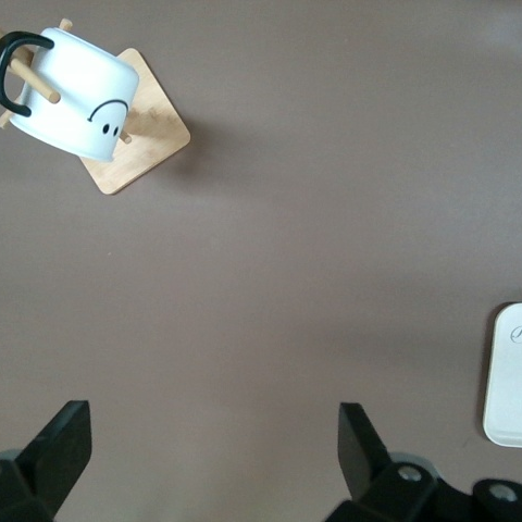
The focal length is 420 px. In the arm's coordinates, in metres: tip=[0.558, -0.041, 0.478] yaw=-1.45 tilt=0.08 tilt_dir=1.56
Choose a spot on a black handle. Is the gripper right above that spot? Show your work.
Black handle: pixel (12, 40)
Going straight down, the gripper lands at: (260, 281)
Offset right in the image ≈ -0.173 m
Offset up in the image ≈ 0.223 m
Image right, in the arm's axes = (cos(yaw), sin(yaw)) = (cos(-1.45), sin(-1.45)) = (0.121, -0.993)
Image up, in the arm's axes = (-sin(yaw), cos(yaw)) = (0.993, 0.121)
Move = offset right · image right + offset up · image up = -0.173 · (0.121, -0.993) + 0.223 · (0.993, 0.121) = (0.201, 0.199) m
Target = tip + move = (0.558, -0.041) + (0.201, 0.199) = (0.759, 0.158) m
Distance to move = √(0.201² + 0.199²) = 0.283 m
Lined up (within 0.02 m)? 0.283 ≥ 0.02, so no
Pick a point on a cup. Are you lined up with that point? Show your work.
Cup: pixel (97, 84)
Going straight down, the gripper lands at: (260, 281)
Offset right in the image ≈ -0.124 m
Offset up in the image ≈ 0.200 m
Image right, in the arm's axes = (cos(yaw), sin(yaw)) = (cos(-1.45), sin(-1.45)) = (0.121, -0.993)
Image up, in the arm's axes = (-sin(yaw), cos(yaw)) = (0.993, 0.121)
Move = offset right · image right + offset up · image up = -0.124 · (0.121, -0.993) + 0.200 · (0.993, 0.121) = (0.184, 0.147) m
Target = tip + move = (0.558, -0.041) + (0.184, 0.147) = (0.742, 0.106) m
Distance to move = √(0.184² + 0.147²) = 0.236 m
Lined up (within 0.02 m)? 0.236 ≥ 0.02, so no
